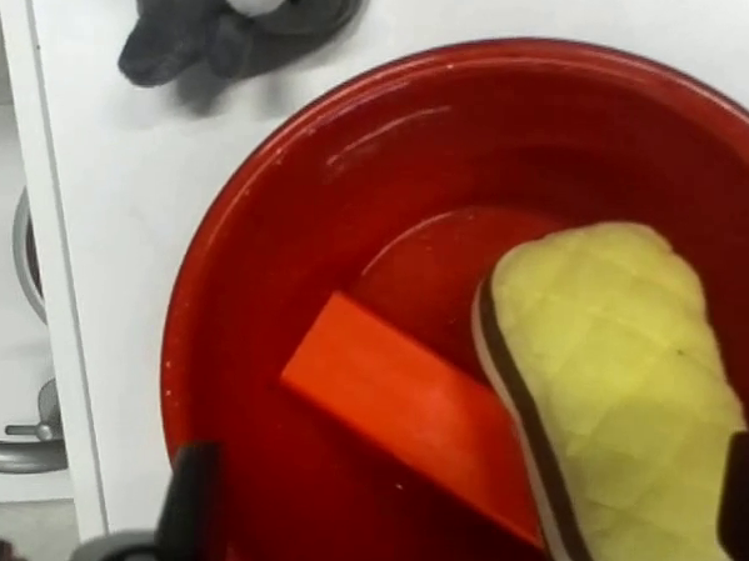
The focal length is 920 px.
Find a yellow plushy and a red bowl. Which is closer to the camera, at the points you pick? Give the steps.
Yellow plushy: at (620, 389), depth ≈ 20.2 cm
Red bowl: at (315, 214), depth ≈ 23.6 cm
Comparison: 20.2 < 23.6
Answer: yellow plushy
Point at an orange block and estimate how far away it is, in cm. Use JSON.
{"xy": [407, 406], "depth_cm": 24.2}
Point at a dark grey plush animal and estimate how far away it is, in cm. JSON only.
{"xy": [245, 0], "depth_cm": 21.6}
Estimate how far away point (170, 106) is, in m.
0.264
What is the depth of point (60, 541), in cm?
123.8
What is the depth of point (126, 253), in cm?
27.3
